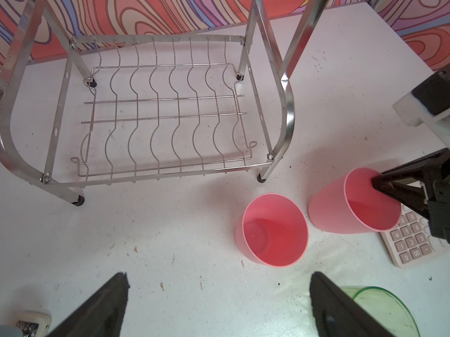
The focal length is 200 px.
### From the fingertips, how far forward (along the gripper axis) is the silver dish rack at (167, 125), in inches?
Still 12.6 in.

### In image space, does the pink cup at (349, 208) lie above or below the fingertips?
In the image, the pink cup at (349, 208) is above the fingertips.

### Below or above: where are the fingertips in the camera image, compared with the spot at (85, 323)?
The fingertips appear above the spot at (85, 323) in the camera image.

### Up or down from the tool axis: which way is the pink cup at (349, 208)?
Move the gripper down.

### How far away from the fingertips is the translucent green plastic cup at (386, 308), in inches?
roughly 10.6 in

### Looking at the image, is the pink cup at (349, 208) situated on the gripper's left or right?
Right, I think.

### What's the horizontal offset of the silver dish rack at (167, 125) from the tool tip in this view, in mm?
That's 95 mm left.

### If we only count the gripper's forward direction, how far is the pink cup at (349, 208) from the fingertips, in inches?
About 5.5 in along the axis.

